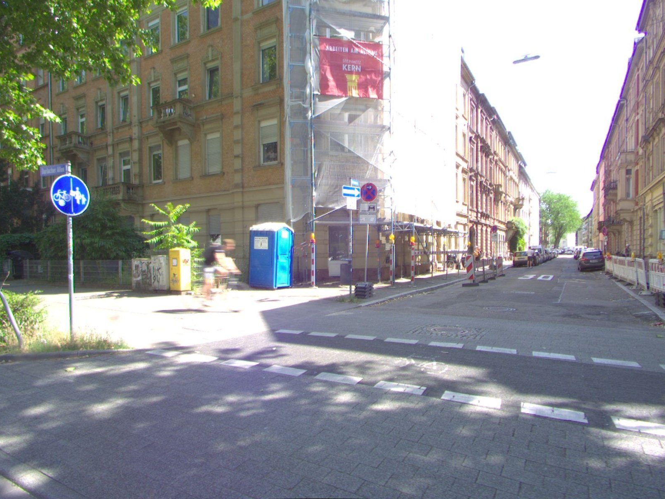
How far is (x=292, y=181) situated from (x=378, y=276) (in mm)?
5898

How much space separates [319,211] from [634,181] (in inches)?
1150

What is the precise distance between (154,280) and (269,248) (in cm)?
383

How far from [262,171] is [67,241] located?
8.48m

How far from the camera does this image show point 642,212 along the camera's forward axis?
3050 centimetres

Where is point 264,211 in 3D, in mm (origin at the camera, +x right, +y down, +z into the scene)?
(-3141, -1699, 18849)

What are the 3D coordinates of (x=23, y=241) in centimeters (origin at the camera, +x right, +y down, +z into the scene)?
(-1652, -43, 2124)

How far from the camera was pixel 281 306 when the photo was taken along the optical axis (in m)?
10.4

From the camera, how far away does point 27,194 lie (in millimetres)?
25824

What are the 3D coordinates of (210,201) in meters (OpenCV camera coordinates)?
(-6.19, -2.34, 20.55)

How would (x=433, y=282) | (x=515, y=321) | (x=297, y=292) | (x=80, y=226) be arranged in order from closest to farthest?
(x=515, y=321), (x=297, y=292), (x=80, y=226), (x=433, y=282)

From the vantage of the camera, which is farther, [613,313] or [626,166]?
[626,166]

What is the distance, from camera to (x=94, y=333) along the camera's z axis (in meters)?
6.98

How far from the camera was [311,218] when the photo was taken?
17671 mm

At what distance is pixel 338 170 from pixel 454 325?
33.1 ft

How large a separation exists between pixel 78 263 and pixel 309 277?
10.7 meters

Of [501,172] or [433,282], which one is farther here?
[501,172]

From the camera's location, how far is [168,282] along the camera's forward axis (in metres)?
12.3

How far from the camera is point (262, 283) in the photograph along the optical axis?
46.6 ft

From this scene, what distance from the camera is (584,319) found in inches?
367

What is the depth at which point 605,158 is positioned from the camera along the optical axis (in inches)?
2462

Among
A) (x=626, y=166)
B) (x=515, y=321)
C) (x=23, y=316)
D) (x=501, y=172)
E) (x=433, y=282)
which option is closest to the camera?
(x=23, y=316)

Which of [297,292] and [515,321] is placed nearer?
[515,321]
